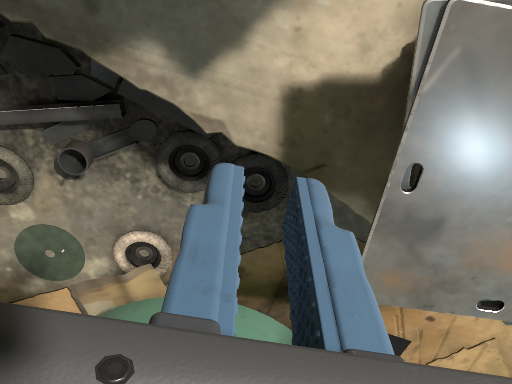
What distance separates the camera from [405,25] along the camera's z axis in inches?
16.30

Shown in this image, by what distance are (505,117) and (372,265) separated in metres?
0.150

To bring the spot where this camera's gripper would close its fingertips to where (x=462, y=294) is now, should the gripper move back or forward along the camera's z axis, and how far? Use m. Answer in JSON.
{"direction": "forward", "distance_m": 0.236}

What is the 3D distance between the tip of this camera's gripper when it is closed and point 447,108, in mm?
212

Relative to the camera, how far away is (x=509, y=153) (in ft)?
1.070

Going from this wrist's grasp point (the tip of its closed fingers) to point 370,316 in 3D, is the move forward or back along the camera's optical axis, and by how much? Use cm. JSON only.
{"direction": "back", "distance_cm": 5.9}

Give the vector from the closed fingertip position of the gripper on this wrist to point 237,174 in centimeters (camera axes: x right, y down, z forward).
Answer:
(-0.9, -0.7, -1.2)

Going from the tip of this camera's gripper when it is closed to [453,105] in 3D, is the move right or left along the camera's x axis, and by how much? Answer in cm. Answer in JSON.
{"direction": "right", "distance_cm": 13.3}

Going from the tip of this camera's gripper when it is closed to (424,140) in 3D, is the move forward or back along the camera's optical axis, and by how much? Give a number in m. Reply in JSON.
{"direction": "forward", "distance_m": 0.169}

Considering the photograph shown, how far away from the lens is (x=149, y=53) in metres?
0.427

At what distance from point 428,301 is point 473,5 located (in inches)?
9.47

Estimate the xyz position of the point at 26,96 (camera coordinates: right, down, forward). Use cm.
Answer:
(-30.6, -12.7, 60.1)

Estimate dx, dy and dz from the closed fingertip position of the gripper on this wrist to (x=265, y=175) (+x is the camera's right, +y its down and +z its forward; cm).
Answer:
(1.1, -2.5, 49.9)

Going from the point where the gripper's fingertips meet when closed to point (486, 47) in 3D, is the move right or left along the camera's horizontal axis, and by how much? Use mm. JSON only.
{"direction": "right", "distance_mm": 146}

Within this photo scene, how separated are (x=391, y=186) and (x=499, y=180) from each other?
0.080m

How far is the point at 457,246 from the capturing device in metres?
0.365

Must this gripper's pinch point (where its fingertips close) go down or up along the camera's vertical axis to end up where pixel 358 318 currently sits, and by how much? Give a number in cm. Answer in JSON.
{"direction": "down", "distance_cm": 2.4}

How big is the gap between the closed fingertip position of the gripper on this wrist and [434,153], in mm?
217

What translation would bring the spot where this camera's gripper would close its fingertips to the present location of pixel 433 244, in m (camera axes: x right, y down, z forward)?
(0.141, 0.041, 0.212)

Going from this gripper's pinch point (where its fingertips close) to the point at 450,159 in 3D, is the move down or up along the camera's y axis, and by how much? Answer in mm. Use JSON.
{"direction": "up", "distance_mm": 25}
